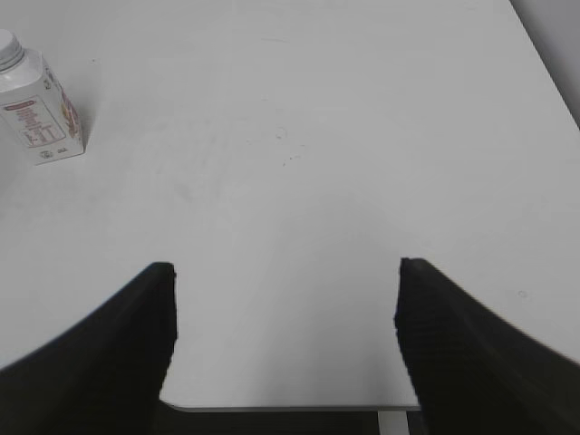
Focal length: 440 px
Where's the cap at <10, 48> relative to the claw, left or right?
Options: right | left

left

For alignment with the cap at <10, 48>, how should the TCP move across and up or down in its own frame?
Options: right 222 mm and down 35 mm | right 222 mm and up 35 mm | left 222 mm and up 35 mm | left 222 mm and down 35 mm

left 222 mm and up 35 mm

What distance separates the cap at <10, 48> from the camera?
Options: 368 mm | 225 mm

368 mm

